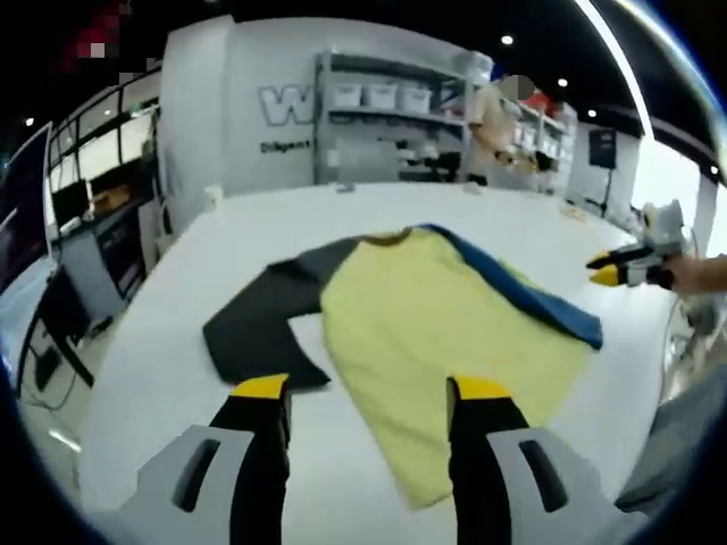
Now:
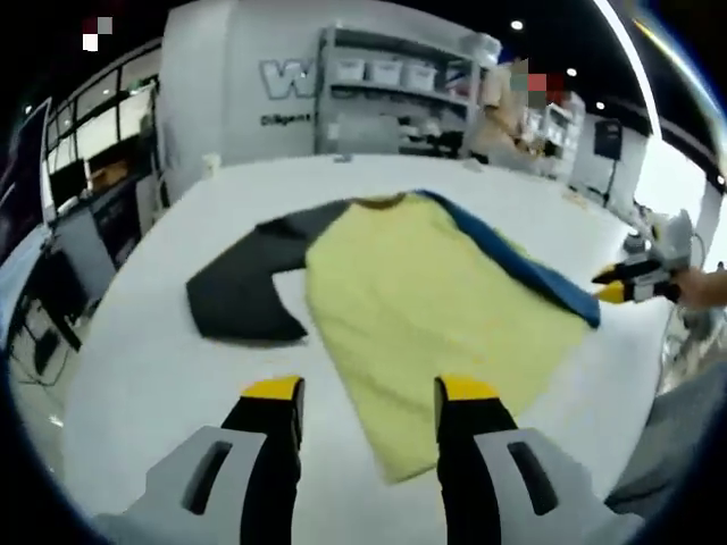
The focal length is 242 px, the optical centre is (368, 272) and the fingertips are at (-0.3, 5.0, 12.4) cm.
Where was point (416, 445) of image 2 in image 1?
[433, 476]
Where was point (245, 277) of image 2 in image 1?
[262, 321]
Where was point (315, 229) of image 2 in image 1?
[326, 271]
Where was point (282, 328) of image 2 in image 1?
[304, 375]
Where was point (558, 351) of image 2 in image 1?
[563, 378]
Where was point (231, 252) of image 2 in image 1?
[245, 295]
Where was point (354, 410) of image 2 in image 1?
[380, 450]
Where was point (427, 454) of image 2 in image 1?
[443, 484]
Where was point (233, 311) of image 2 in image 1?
[253, 358]
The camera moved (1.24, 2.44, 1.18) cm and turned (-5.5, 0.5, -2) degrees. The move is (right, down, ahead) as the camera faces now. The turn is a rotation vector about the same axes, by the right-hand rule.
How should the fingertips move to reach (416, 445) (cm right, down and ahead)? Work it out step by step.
In image 1: (433, 476)
Lens distortion: too large to triangulate
Estimated depth ~ 13.7 cm
Right of the camera ~ 3.4 cm
Down from the camera ~ 12.4 cm
Offset = (right, down, depth) - fingertips = (3.4, 12.4, 13.7) - (-0.3, 5.0, 12.4) = (3.7, 7.4, 1.3) cm
Would the fingertips close on that exact spot? no
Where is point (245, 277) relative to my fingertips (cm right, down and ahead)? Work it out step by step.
In image 1: (262, 321)
Lens distortion: too large to triangulate
Estimated depth ~ 25.7 cm
Right of the camera ~ -14.4 cm
Down from the camera ~ 0.6 cm
Offset = (right, down, depth) - fingertips = (-14.4, 0.6, 25.7) - (-0.3, 5.0, 12.4) = (-14.1, -4.4, 13.3) cm
Would the fingertips close on that exact spot? no
